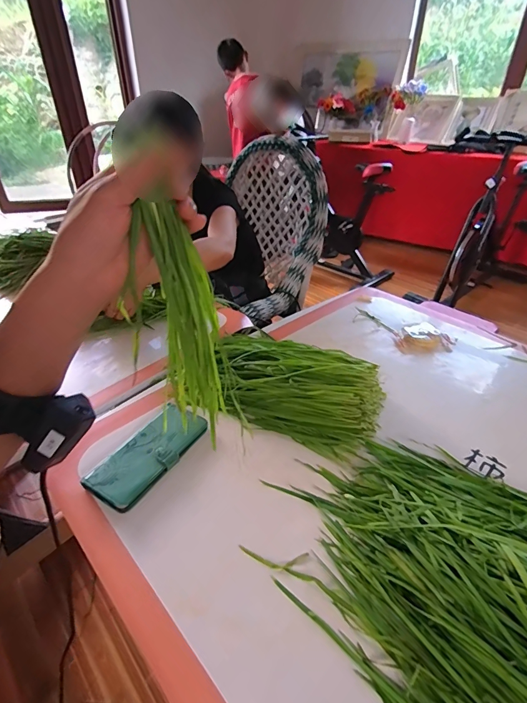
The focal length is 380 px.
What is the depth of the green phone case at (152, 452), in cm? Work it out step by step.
Edge pixels: (100, 500), (189, 412)
Real size ≈ 16.7 cm
Size in pixels = √((189 - 100)² + (500 - 412)²) = 125 px
Distance = focal length · real size / size in pixels = 380 · 16.7 / 125 = 50.8 cm
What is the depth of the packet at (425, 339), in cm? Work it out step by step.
Edge pixels: (395, 341), (455, 341)
Real size ≈ 11.9 cm
Size in pixels = 455 - 395 = 60 px
Distance = focal length · real size / size in pixels = 380 · 11.9 / 60 = 75.4 cm
